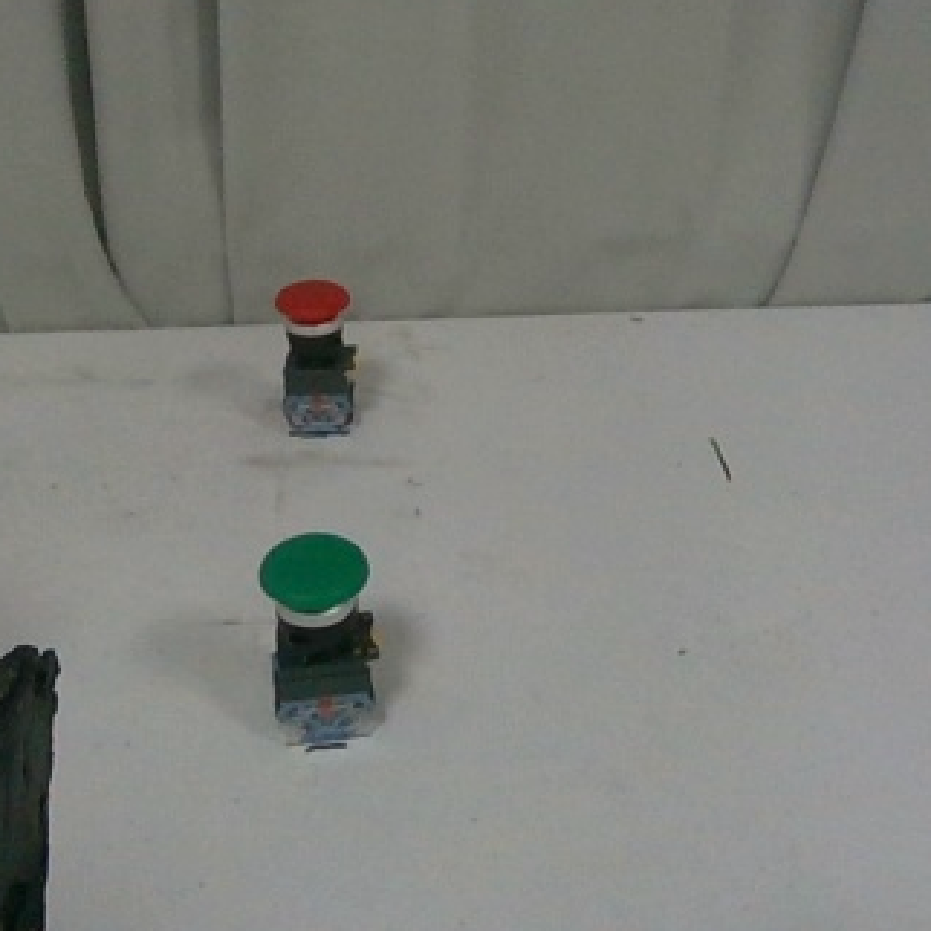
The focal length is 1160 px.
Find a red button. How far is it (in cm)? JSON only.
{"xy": [310, 305], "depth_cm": 57.8}
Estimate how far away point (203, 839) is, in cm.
39.7
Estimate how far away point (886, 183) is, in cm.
64.8
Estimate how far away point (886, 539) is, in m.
0.53
